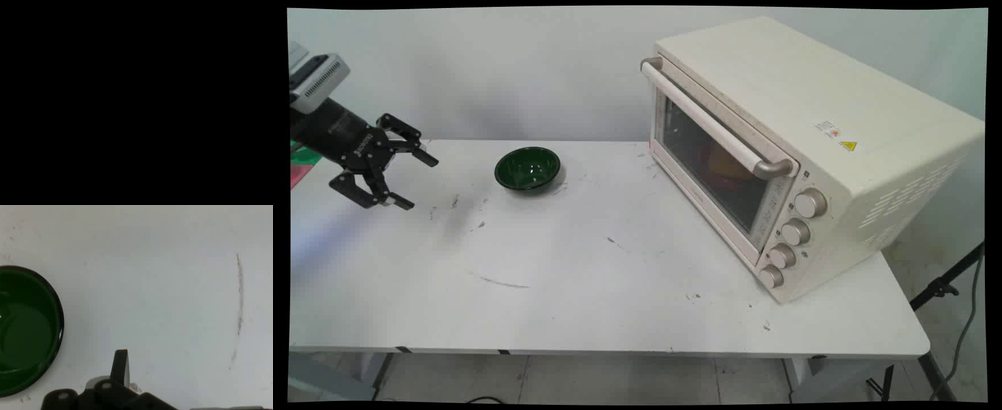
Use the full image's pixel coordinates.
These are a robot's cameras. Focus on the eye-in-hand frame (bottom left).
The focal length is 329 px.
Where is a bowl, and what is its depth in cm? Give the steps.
Pixel: (12, 332)
Opposite edges: (17, 266), (17, 392)
Size in pixels = 392 - 266 = 126 px
Physical size ~ 14.3 cm
Distance = focal length * physical size / size in pixels = 329 * 14.3 / 126 = 37.3 cm
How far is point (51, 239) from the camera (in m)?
0.423
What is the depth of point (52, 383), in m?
0.378
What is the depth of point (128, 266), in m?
0.402
